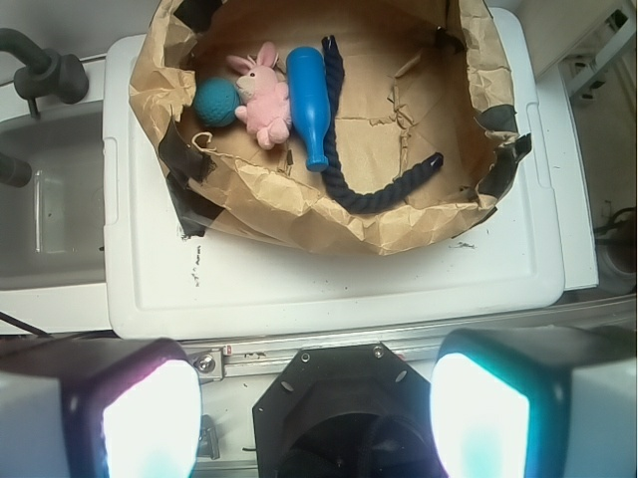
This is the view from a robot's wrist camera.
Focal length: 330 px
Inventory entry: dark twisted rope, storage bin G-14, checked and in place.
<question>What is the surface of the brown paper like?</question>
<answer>Crumpled and creased</answer>
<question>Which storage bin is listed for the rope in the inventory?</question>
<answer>Bin G-14</answer>
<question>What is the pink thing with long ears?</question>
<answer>It is a plush toy bunny.</answer>
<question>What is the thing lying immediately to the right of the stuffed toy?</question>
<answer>It is a blue bottle-shaped object.</answer>
<question>Depth to the white plastic lid seen at (x=329, y=278), please. Use centimetres.</question>
<answer>approximately 29.3 cm</answer>
<question>pixel (x=316, y=165) or pixel (x=337, y=109) nearer to camera</question>
<answer>pixel (x=316, y=165)</answer>
